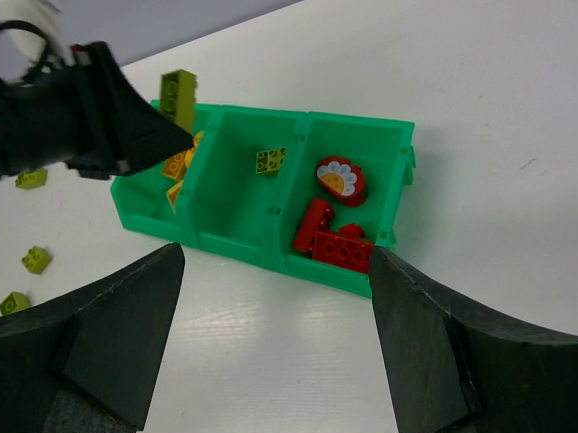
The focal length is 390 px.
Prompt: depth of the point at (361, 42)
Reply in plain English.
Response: Estimated at 55.0 cm.

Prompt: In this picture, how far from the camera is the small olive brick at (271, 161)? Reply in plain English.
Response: Maybe 50.2 cm.

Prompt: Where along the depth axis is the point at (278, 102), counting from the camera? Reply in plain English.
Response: 56.3 cm from the camera.

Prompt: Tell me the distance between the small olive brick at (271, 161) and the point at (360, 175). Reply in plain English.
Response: Estimated: 12.2 cm.

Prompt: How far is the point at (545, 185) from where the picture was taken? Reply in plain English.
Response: It's roughly 40.4 cm from the lens.

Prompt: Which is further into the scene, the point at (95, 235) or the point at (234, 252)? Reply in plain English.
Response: That's the point at (95, 235).

